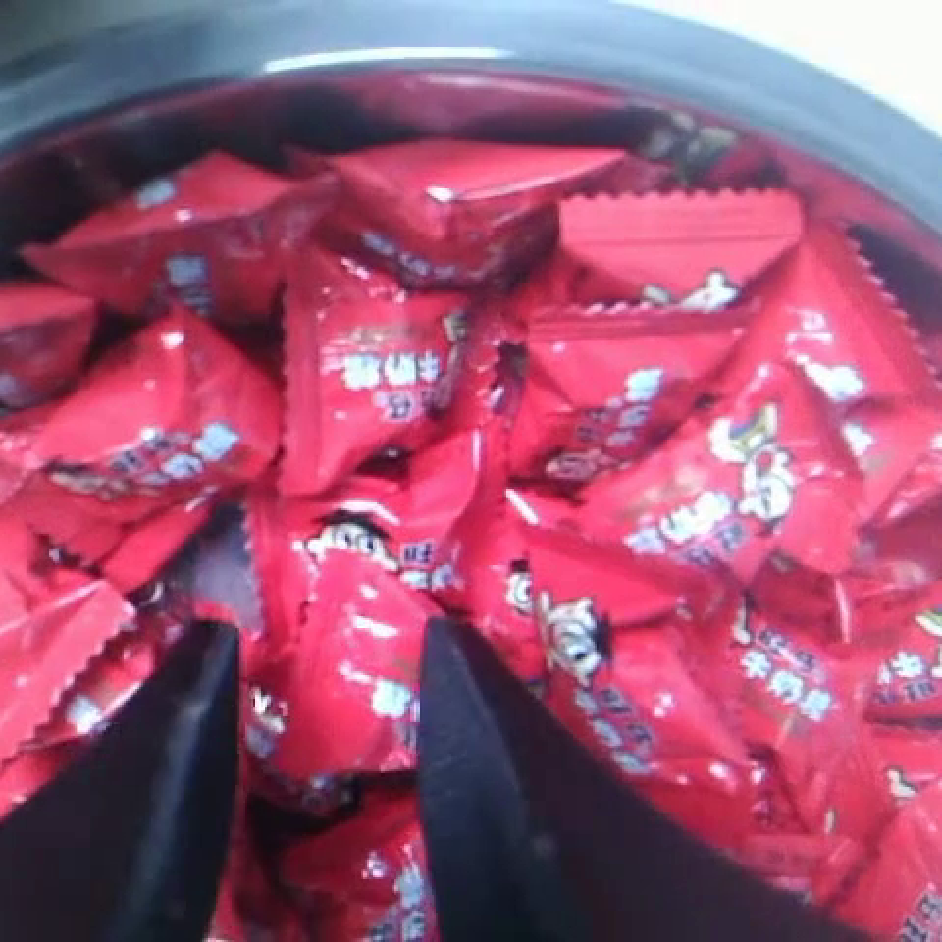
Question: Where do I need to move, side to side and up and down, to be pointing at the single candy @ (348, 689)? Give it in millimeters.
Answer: Right 2 millimeters; down 3 millimeters.

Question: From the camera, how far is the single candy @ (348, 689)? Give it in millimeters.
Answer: 125 millimeters.

